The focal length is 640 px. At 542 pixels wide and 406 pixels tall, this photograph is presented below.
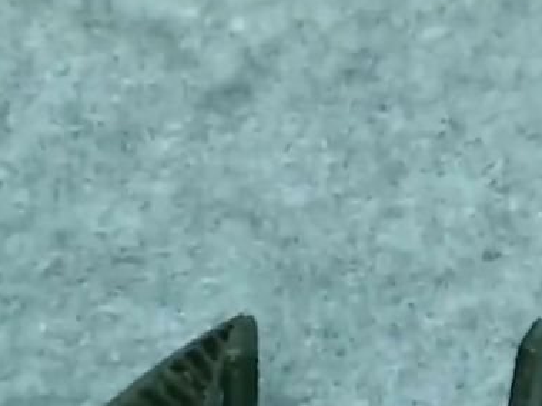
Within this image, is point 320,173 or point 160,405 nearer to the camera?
point 160,405

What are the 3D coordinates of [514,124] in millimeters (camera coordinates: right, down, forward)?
(50, -16, 130)

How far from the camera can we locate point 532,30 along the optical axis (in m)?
0.130

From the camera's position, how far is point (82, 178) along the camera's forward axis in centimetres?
13.0

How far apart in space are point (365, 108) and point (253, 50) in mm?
26

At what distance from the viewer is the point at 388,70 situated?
0.130 meters

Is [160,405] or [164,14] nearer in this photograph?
[160,405]

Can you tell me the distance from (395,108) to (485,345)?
5.1 cm

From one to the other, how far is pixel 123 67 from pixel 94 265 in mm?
40

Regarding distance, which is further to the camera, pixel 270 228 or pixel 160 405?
pixel 270 228

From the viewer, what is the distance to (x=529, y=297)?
0.128 meters

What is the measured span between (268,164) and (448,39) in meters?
0.045

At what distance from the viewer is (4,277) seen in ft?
0.425

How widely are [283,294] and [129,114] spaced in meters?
0.047

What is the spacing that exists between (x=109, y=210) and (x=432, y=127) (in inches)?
2.64

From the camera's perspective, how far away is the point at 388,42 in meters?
0.130

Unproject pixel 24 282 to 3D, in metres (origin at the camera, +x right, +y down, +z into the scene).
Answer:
(-0.048, 0.016, 0.129)

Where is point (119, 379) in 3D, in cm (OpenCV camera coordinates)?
(-3.0, 3.5, 12.9)

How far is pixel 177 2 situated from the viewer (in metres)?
0.130

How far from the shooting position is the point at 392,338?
12.9 cm

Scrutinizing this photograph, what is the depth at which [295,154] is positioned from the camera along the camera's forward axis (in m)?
0.130
